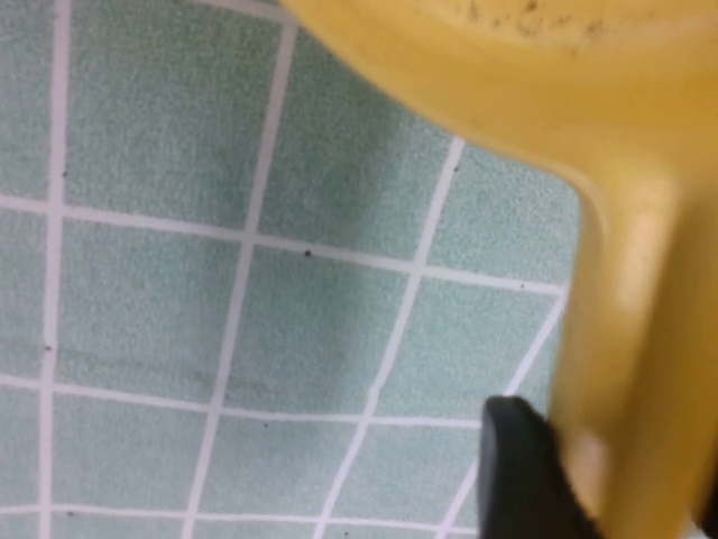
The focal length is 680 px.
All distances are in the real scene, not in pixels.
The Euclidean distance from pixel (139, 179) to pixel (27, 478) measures 10 centimeters.
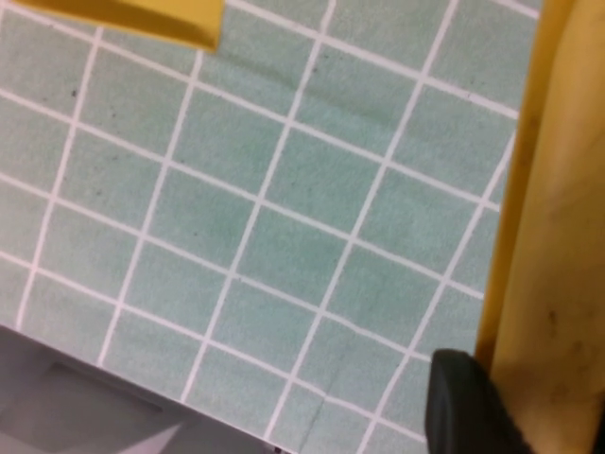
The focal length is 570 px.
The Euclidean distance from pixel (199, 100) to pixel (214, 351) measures 12 centimeters.
